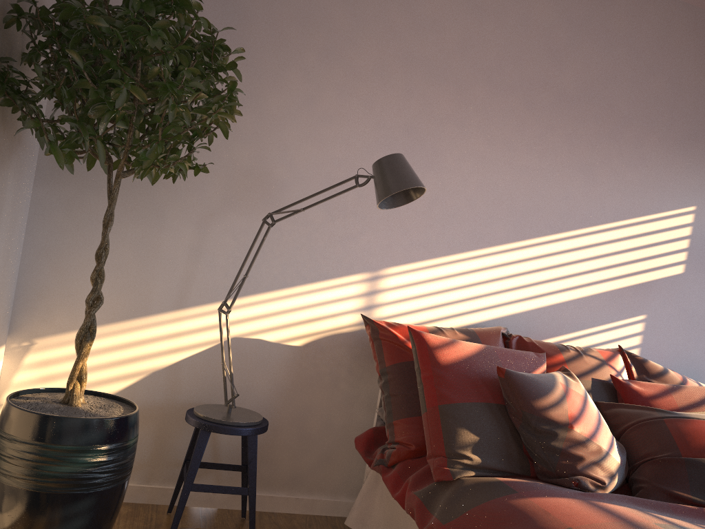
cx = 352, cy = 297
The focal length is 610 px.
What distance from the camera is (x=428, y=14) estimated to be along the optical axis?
114 inches

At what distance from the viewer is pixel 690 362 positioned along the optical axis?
344 cm

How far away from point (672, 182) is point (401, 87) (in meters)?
1.62

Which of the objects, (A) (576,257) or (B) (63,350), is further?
(A) (576,257)

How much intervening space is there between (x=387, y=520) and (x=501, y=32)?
7.77ft

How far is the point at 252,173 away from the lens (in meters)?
2.72

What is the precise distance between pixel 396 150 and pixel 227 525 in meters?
1.85

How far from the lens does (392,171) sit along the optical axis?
2.21 m

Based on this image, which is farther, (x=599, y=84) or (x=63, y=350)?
(x=599, y=84)

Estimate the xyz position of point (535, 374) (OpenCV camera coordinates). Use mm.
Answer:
(729, 303, 2424)

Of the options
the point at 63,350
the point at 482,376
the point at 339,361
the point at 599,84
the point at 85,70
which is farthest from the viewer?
the point at 599,84

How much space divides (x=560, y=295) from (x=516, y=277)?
278 mm

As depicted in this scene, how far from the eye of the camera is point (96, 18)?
1.63 metres

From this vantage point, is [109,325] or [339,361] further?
[339,361]

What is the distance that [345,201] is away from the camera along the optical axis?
2.84m

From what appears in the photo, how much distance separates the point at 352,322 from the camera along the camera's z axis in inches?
114

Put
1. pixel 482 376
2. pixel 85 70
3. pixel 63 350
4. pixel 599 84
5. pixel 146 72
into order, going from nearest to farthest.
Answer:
1. pixel 85 70
2. pixel 146 72
3. pixel 482 376
4. pixel 63 350
5. pixel 599 84

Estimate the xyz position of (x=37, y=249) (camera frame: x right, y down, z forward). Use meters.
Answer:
(-1.29, -0.20, 2.50)

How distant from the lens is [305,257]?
9.20ft

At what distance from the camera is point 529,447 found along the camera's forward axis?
2253 mm

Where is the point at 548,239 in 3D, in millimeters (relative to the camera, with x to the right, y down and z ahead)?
(1010, -302, 3142)

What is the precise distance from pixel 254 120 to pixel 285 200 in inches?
14.6

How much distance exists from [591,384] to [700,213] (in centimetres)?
135
